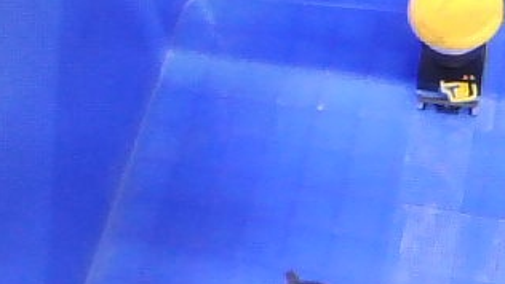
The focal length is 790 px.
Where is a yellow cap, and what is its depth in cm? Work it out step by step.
Pixel: (457, 7)
Edge pixels: (408, 10), (504, 10)
Apparent span = 504 - 408 = 96 px
Actual span ≈ 3.8 cm
Distance from the camera = focal length × actual span / apparent span = 790 × 3.8 / 96 = 31.3 cm
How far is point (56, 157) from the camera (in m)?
0.339
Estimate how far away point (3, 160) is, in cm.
30.4
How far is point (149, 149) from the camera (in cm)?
40.6
